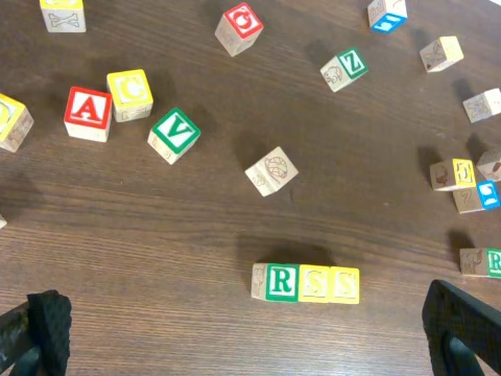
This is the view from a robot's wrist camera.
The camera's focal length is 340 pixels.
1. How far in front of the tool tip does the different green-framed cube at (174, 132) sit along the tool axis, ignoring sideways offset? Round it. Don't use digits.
Nineteen centimetres.
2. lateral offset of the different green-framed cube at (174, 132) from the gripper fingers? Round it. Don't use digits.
Left five centimetres.
